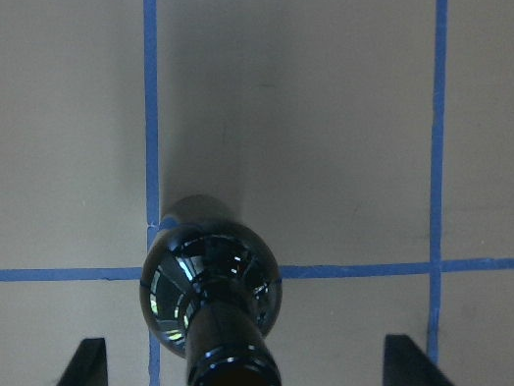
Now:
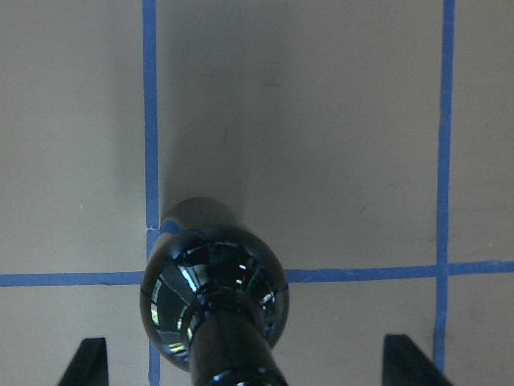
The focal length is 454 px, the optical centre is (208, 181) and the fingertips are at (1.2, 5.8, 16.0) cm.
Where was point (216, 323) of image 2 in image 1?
[210, 308]
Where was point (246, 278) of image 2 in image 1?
[241, 269]
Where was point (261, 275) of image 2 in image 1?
[255, 267]
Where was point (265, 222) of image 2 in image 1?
[262, 219]
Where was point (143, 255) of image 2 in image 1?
[144, 251]
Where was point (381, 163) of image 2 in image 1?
[375, 162]
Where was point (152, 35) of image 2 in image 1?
[153, 37]
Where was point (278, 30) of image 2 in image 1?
[276, 33]
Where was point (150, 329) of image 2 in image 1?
[149, 318]
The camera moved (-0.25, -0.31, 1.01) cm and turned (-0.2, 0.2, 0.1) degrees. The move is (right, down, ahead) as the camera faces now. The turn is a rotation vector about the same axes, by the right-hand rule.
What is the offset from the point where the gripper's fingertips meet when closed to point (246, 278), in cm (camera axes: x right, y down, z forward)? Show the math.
Same point in image 1: (241, 269)
Lens distortion: small
Without the rotation = (241, 269) rotated by (0.2, -0.2, -0.1) degrees = (240, 267)
Shift in y = 267 - 278 = -11 px
Pixels from centre = 267 - 181 = 86 px
Depth = (focal length * move down - pixels from centre * move ahead) / shift = (454 * (-0.31) - 86 * 1.01) / (-11) = (-140.74 - 86.86) / (-11) = -227.6 / (-11) = 20.7 cm
Right of the camera = (x - centre x) * depth / focal length = (246 - 208) * 20.7 / 454 = 1.7 cm
Down from the camera = (y - centre y) * depth / focal length = (278 - 181) * 20.7 / 454 = 4.4 cm
From the fingertips = (right, down, depth) - fingertips = (1.7, 4.4, 20.7) - (1.2, 5.8, 16.0) = (0.5, -1.4, 4.7) cm
Between the fingers? no
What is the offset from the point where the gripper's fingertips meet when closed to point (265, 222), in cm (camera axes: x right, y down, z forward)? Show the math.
Same point in image 1: (262, 219)
Lens distortion: small
Without the rotation = (262, 219) rotated by (0.2, -0.2, -0.1) degrees = (260, 217)
Shift in x = 260 - 265 = -5 px, too small to triangulate
Depth ~ 37.0 cm
Right of the camera = (x - centre x) * depth / focal length = (265 - 208) * 37.0 / 454 = 4.6 cm
Down from the camera = (y - centre y) * depth / focal length = (222 - 181) * 37.0 / 454 = 3.3 cm
From the fingertips = (right, down, depth) - fingertips = (4.6, 3.3, 37.0) - (1.2, 5.8, 16.0) = (3.4, -2.5, 21.0) cm
Between the fingers? no
